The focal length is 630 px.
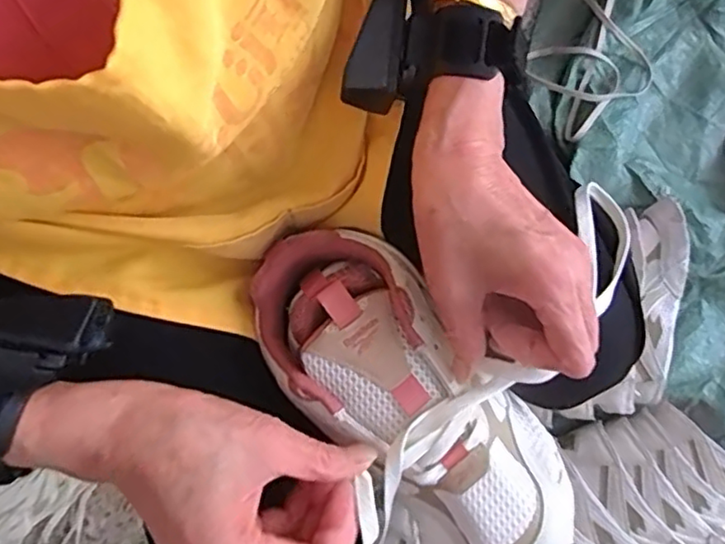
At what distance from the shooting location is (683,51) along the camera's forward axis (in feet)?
2.305

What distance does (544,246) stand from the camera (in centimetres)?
28.0

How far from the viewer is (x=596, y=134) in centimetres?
69.4

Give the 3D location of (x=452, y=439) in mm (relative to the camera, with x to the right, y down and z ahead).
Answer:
(51, 89, 345)

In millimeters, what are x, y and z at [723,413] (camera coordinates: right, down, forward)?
(406, 156, 677)

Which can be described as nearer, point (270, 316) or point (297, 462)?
point (297, 462)

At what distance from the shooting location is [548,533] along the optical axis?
0.343m

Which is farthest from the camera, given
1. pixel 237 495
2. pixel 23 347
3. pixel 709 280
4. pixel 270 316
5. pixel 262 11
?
pixel 709 280

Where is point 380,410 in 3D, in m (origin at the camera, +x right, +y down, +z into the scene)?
(0.012, 0.073, 0.349)

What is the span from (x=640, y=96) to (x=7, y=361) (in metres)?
0.668

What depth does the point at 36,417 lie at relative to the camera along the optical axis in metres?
0.307

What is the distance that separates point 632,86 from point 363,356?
55.1 cm

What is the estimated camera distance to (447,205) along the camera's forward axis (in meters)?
0.287

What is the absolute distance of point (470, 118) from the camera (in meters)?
0.287

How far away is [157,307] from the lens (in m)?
0.373

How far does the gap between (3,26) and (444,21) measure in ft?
0.575

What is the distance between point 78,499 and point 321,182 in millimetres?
597

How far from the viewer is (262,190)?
0.361 meters

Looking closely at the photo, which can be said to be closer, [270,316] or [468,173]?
[468,173]

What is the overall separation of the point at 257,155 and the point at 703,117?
0.602 metres

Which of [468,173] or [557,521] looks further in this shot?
[557,521]

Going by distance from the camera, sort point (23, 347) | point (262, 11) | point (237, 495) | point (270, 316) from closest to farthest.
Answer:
point (262, 11), point (237, 495), point (23, 347), point (270, 316)

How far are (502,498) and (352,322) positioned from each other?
124 millimetres
